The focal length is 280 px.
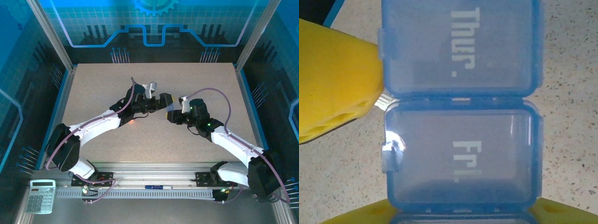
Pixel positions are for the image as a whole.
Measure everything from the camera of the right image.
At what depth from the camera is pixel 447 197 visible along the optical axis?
7.0 cm

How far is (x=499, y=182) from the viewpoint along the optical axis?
69 mm

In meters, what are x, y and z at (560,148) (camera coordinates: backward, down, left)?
(-0.233, 0.031, -0.096)

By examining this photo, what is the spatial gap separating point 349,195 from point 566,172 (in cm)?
28.3

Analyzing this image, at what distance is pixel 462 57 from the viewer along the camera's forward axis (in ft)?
0.22

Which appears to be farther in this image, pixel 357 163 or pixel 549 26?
pixel 357 163

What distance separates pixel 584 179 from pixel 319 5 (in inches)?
27.95

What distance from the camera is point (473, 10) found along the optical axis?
6.6cm

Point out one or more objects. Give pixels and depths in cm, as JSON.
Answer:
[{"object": "pill box", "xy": [461, 105], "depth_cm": 6.9}]

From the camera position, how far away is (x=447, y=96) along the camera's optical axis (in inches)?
2.72

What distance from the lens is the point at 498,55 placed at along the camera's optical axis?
0.07m

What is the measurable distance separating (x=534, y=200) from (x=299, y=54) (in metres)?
0.08

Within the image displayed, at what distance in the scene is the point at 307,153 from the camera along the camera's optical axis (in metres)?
0.49

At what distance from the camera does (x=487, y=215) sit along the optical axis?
0.07 meters

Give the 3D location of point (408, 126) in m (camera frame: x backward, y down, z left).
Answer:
(-0.070, 0.003, 0.010)

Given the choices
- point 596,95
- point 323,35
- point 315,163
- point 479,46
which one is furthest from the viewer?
point 315,163

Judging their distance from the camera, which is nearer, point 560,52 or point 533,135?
point 533,135
